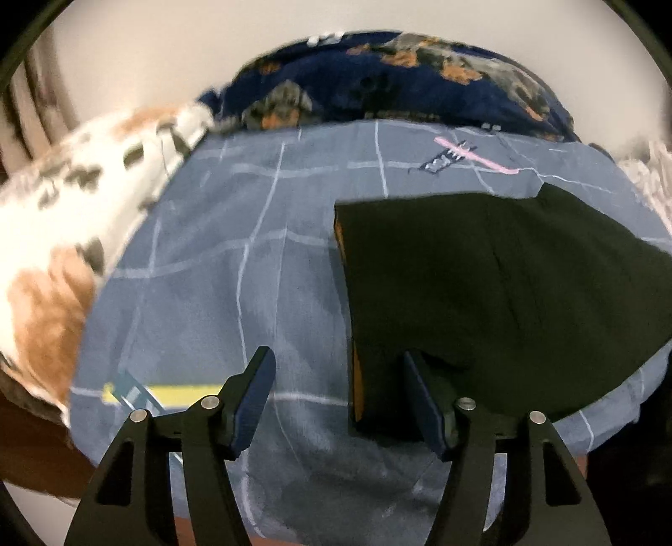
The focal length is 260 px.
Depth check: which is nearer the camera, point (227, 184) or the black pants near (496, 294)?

black pants near (496, 294)

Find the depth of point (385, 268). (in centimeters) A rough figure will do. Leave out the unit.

16

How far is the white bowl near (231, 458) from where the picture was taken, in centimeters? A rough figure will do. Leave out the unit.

No white bowl visible.

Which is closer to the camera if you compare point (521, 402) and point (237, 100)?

point (521, 402)

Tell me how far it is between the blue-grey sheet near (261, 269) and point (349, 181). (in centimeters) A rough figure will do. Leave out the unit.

15

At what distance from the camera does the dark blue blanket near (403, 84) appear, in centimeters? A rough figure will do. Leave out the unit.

32

